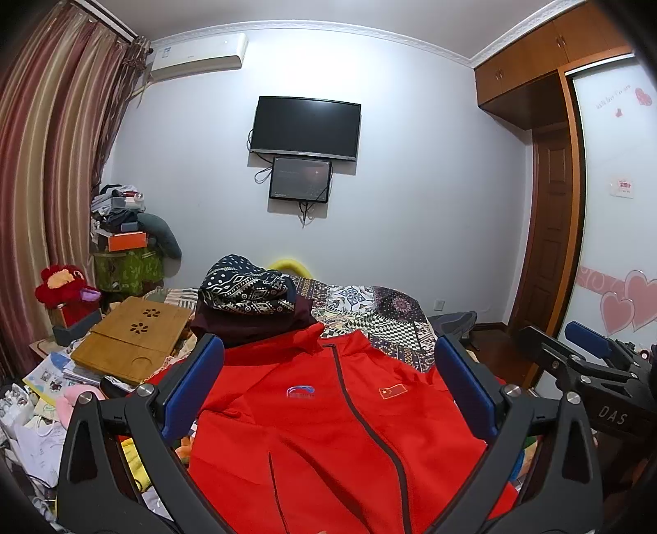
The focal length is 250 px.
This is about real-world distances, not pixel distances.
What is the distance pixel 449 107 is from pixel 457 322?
1737 millimetres

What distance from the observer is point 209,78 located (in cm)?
143.0

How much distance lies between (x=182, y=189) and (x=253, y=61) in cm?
116.4

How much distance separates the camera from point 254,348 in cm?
52.8

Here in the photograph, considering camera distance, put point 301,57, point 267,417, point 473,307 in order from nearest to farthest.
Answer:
point 267,417 → point 301,57 → point 473,307

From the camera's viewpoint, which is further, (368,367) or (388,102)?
(388,102)

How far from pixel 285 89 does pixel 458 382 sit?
199.6cm

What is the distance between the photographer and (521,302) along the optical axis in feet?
6.04

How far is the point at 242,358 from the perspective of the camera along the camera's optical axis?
520 mm

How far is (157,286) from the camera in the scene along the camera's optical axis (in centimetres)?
161.6

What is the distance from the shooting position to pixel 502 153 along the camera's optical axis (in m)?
1.72

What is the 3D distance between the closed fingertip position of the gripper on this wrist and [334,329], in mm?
631

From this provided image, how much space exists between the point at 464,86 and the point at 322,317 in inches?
88.04

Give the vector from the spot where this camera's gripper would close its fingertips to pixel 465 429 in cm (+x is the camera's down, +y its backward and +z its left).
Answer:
(22.9, -16.4, -21.7)

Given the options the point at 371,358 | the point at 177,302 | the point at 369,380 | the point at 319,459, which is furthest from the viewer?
the point at 177,302

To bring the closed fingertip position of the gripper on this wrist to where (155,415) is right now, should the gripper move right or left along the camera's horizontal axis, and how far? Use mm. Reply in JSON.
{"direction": "left", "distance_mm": 58}

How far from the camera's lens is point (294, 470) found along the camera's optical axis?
0.790ft

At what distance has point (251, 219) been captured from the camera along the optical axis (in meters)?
1.72

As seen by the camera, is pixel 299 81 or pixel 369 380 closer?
pixel 369 380

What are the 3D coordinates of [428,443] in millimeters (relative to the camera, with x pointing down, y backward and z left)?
(259, -277, -144)

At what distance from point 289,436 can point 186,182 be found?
1875 mm

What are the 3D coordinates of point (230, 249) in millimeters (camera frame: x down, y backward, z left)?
(-115, -1755, 725)

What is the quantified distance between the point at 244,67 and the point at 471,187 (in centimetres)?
207.3

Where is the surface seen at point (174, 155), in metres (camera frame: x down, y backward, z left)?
(-0.843, -1.551, 1.195)

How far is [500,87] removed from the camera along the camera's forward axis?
124.7cm

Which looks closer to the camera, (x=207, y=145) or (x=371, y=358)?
(x=371, y=358)

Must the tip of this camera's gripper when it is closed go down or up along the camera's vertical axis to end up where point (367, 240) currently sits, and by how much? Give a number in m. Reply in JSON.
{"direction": "up", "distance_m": 0.209}
